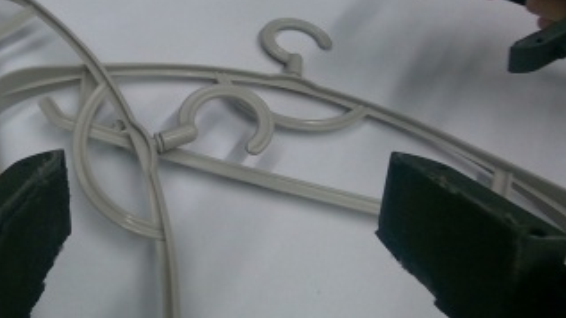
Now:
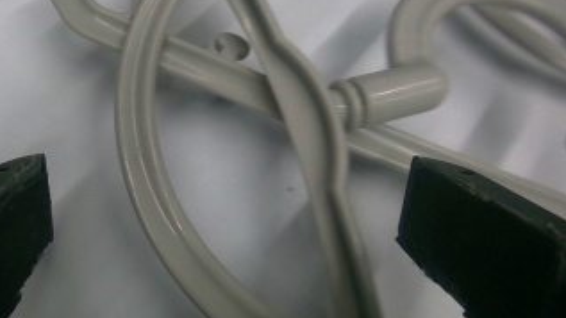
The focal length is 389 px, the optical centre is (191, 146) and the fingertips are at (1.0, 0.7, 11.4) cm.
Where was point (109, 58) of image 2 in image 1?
[69, 135]
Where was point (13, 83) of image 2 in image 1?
[29, 149]
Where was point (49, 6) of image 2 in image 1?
[42, 115]
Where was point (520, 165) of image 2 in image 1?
[251, 162]
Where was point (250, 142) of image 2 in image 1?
[129, 163]
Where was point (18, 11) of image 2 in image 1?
[29, 118]
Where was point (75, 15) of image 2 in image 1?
[54, 118]
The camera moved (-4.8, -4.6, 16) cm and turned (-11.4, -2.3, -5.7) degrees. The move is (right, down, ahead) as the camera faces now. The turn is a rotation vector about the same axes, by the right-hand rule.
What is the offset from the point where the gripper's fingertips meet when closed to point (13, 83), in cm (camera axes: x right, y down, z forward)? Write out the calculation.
Same point in image 1: (29, 149)
Lens distortion: small
With the camera's turn undone = (29, 149) rotated by (11.4, 2.3, 5.7) degrees = (48, 56)
Disparity in x = 48 − 13 = 35 px
Pixels from centre = 48 − 191 = -143 px
Depth = (focal length × move right − pixels from centre × move ahead) / disparity = (389 × (-4.8) − (-143) × 16) / 35 = (-1867.2 − (-2288)) / 35 = 420.8 / 35 = 12.0 cm
Right of the camera = (x − centre x) × depth / focal length = (13 − 191) × 12.0 / 389 = -5.5 cm
Down from the camera = (y − centre y) × depth / focal length = (83 − 146) × 12.0 / 389 = -1.9 cm
Offset = (right, down, depth) − fingertips = (-5.5, -1.9, 12.0) − (1.0, 0.7, 11.4) = (-6.5, -2.6, 0.6) cm
Between the fingers? no
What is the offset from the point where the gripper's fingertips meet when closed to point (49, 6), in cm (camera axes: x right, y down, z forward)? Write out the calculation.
Same point in image 1: (42, 115)
Lens distortion: small
With the camera's turn undone = (42, 115) rotated by (11.4, 2.3, 5.7) degrees = (62, 21)
Disparity in y = 21 − 6 = 15 px
Pixels from centre = 21 − 146 = -125 px
Depth = (focal length × move down − pixels from centre × move ahead) / disparity = (389 × (-4.6) − (-125) × 16) / 15 = (-1789.4 − (-2000)) / 15 = 210.6 / 15 = 14.0 cm
Right of the camera = (x − centre x) × depth / focal length = (49 − 191) × 14.0 / 389 = -5.1 cm
Down from the camera = (y − centre y) × depth / focal length = (6 − 146) × 14.0 / 389 = -5.0 cm
Offset = (right, down, depth) − fingertips = (-5.1, -5.0, 14.0) − (1.0, 0.7, 11.4) = (-6.1, -5.7, 2.6) cm
Between the fingers? no
